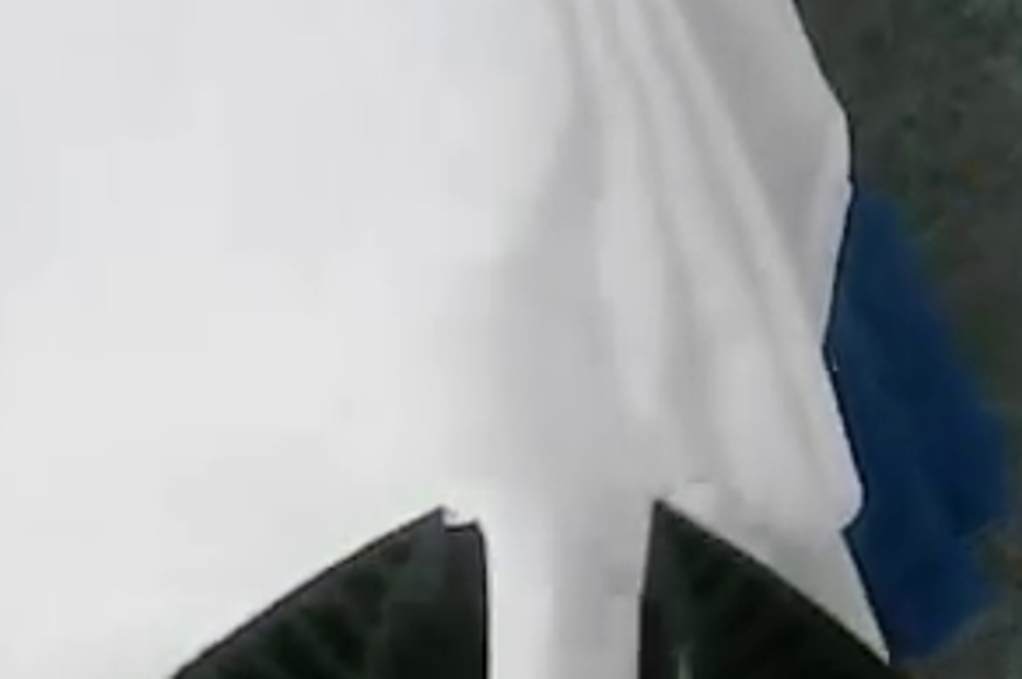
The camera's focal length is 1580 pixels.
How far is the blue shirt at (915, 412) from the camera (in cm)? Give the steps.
True span ≈ 5.6 cm
Edges: (891, 204), (942, 645)
Apparent span = √((942 − 891)² + (645 − 204)²) = 444 px
Depth = focal length × true span ÷ apparent span = 1580 × 5.6 ÷ 444 = 19.9 cm
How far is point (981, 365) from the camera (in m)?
0.212
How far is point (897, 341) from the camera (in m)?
0.196
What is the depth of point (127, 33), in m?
0.170
